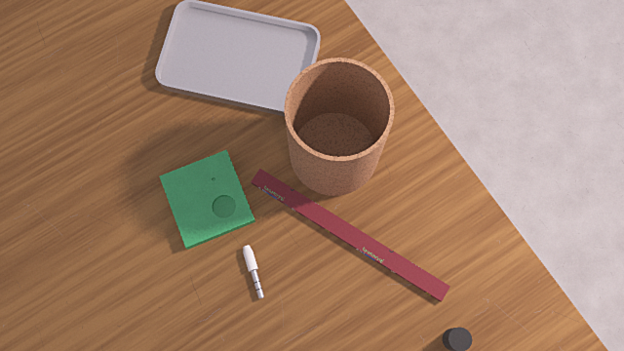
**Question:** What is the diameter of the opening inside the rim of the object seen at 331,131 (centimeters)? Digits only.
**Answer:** 9.0

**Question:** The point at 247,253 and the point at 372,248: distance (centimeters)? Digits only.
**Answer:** 12.9

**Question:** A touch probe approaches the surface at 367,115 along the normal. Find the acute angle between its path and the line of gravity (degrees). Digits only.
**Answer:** 90

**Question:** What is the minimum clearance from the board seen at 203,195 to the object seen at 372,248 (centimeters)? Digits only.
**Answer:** 1.1

